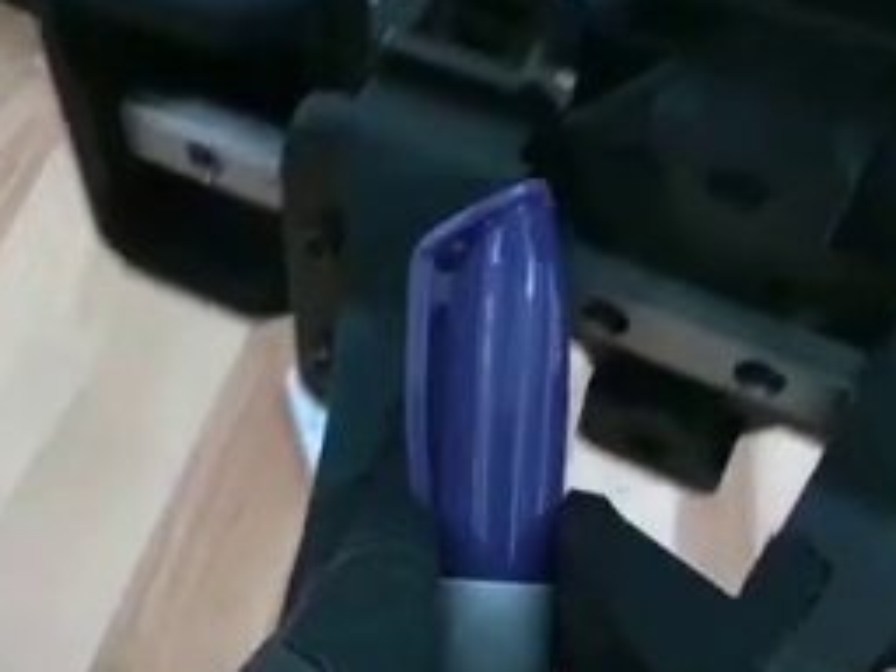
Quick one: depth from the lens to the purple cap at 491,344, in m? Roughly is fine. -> 0.10 metres
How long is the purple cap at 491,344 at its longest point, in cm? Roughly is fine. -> 3 centimetres
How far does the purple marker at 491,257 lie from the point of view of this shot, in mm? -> 104 millimetres
